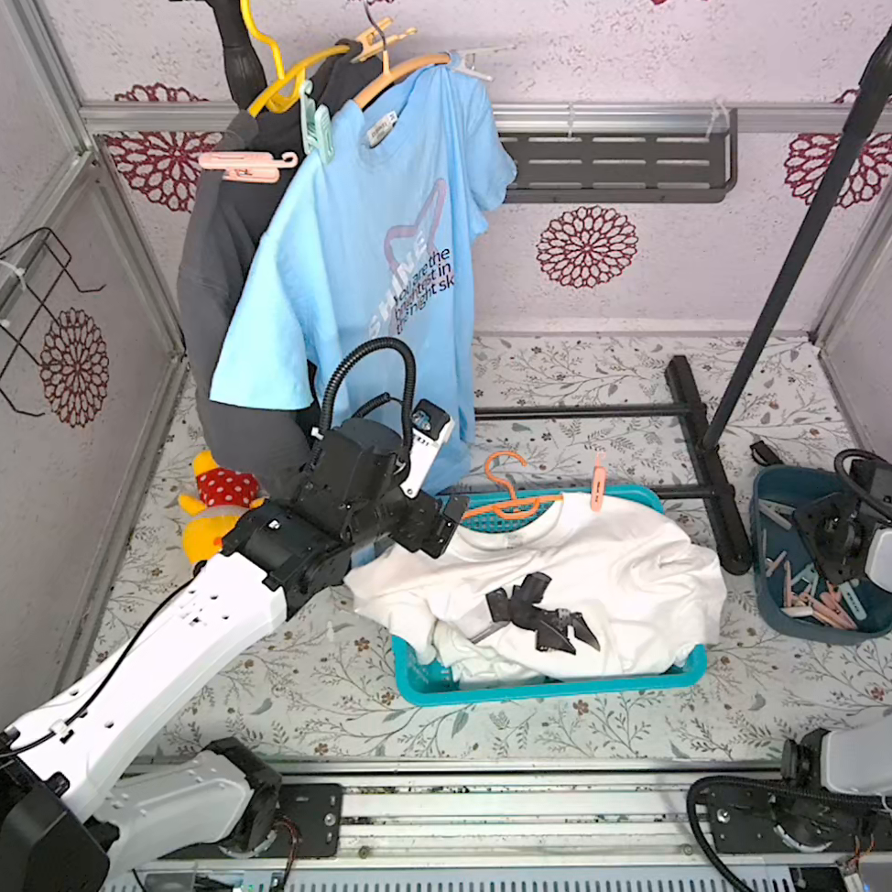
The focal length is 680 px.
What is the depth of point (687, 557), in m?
0.838
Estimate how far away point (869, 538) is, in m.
0.676
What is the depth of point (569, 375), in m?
1.186
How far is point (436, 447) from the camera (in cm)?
68.5
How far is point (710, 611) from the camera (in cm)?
81.4
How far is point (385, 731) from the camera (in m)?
0.820
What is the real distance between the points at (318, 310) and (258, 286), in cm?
7.3
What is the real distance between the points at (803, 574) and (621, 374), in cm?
43.0
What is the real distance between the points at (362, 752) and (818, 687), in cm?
56.7
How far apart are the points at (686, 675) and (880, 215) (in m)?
0.781
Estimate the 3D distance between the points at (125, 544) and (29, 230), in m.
0.447
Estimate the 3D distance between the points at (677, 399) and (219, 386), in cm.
78.2
